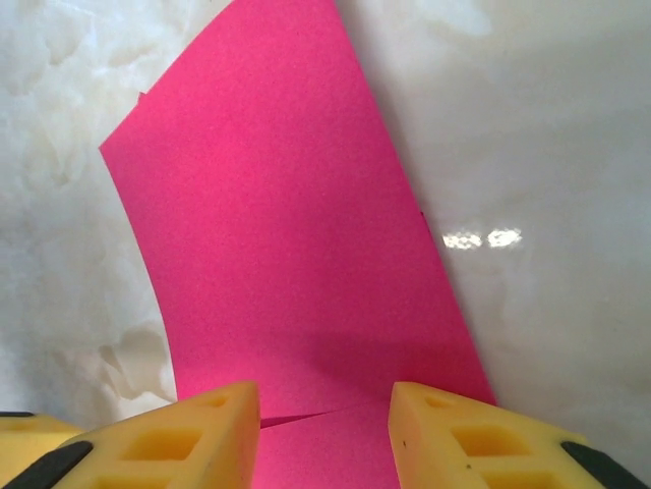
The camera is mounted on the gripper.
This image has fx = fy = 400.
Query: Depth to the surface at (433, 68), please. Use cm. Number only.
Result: 8.3
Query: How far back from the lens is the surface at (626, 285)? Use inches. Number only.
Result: 2.8
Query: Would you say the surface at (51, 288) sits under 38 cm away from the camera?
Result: yes
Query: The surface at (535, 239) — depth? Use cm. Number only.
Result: 7.7
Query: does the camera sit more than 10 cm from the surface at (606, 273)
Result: no
